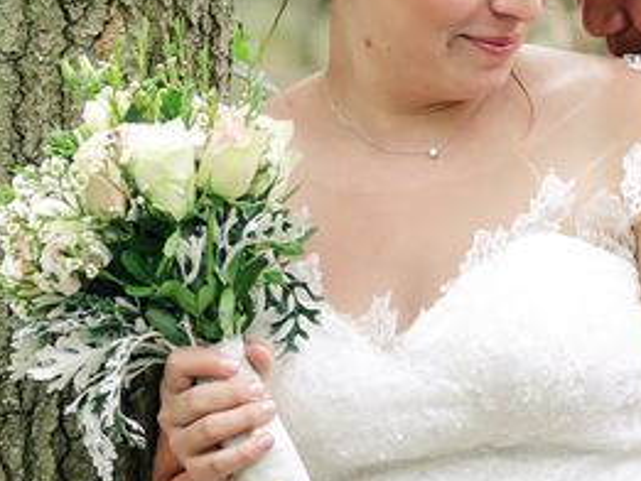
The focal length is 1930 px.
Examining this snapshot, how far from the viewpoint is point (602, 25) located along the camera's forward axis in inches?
116

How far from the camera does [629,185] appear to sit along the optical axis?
8.92ft

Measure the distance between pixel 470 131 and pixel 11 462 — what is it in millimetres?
848

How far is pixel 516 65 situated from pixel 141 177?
762 millimetres

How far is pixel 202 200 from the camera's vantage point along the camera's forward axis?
248 centimetres

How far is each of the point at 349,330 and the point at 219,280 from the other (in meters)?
0.30

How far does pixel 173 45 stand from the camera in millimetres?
2921

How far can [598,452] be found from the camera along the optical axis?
274 centimetres

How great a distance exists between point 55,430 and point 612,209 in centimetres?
90

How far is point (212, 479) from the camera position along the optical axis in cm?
258

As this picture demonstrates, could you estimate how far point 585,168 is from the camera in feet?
9.10

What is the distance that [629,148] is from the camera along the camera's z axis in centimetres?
275

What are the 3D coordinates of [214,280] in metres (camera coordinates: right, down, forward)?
(-0.14, 0.05, 2.54)

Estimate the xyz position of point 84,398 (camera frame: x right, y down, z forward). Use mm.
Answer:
(-321, 216, 2659)

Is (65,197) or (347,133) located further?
(347,133)

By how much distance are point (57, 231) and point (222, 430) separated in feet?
1.10

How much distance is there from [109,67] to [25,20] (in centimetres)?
31

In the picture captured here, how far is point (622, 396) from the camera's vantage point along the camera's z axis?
106 inches

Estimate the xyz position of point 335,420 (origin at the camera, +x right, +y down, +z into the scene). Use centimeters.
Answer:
(2, 26, 275)
